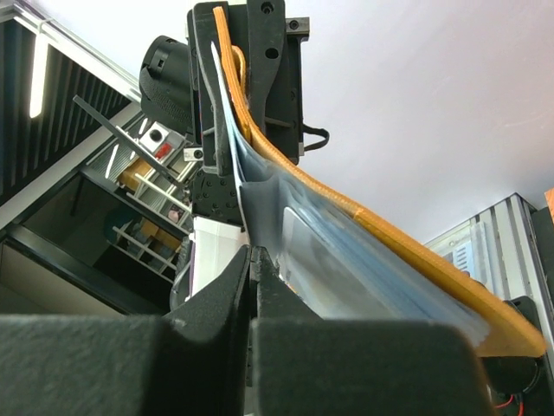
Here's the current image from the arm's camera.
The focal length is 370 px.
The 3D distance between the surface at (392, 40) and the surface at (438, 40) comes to 0.06 meters.
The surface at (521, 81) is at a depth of 0.52 meters.
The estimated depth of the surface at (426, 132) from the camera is 0.61 meters.
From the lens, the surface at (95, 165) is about 4.25 meters away.
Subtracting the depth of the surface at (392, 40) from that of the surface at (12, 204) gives 3.04 meters.
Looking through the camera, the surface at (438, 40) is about 0.52 meters away.
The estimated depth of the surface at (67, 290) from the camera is 3.85 meters.
